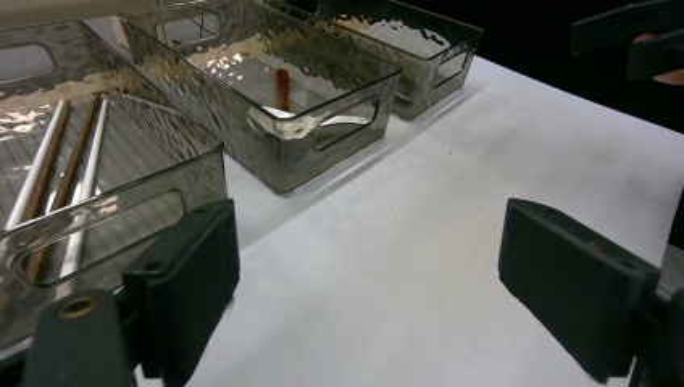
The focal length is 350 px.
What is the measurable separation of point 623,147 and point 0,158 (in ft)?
2.128

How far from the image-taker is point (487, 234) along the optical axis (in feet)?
0.973

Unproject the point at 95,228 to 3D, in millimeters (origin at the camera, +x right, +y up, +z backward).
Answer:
(-178, -25, -251)

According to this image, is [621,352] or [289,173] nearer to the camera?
[621,352]

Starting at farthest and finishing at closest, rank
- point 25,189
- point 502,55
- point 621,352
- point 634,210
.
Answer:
point 502,55 → point 634,210 → point 25,189 → point 621,352

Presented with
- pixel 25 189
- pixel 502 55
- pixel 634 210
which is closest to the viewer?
pixel 25 189

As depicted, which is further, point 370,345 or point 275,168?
point 275,168

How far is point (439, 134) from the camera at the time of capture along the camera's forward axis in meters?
0.400

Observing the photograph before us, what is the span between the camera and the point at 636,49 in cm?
21.9

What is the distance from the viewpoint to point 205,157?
0.697 ft

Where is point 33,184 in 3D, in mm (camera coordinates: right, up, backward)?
(-237, 7, -267)

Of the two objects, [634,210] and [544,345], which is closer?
[544,345]

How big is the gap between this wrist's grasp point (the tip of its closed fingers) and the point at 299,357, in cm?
13.4

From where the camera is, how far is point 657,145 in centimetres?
44.2

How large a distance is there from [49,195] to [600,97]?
0.815 m

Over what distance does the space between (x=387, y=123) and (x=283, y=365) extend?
255 mm

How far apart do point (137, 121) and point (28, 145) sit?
89 mm

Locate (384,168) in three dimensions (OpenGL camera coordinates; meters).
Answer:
(0.042, 0.025, -0.344)

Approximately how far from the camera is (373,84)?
303 millimetres

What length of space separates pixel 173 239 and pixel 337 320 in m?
0.171

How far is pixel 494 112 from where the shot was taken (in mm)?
455

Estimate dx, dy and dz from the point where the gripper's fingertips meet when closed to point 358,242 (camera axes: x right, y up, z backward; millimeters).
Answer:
(4, -31, -161)

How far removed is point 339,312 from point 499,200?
0.635ft

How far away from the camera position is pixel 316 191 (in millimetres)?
310

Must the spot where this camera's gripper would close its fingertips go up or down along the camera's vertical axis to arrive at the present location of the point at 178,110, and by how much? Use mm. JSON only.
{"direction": "up", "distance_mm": 68}

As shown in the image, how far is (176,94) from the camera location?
0.347 m

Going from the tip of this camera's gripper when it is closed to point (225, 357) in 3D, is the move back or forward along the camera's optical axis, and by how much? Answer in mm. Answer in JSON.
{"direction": "forward", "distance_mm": 89}
